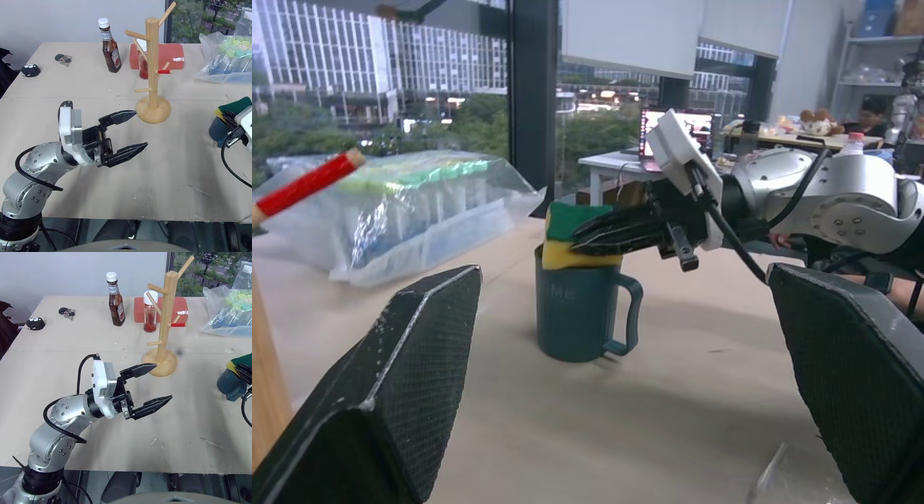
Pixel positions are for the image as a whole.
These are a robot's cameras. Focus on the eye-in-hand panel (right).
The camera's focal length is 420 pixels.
Query: From where the camera stands, is the mug at <578, 305> or point <442, 200> closer?
Result: The mug at <578, 305>
Query: Tell me the distance from the viewpoint to point <634, 475>. Answer in cm.
Result: 26.1 centimetres
Query: Which is farther out, point <612, 268> or point <444, 339>?
Result: Point <612, 268>
Query: Could you estimate how far point <856, 436> is from the camera? Answer in cm.
Result: 6.7 centimetres
Query: how far away is the mug at <578, 305> from point <848, 381>
Answer in cm.
Result: 28.2 centimetres
Query: Does point <417, 285> lie beyond 14 centimetres of the camera? True or false?
Result: False
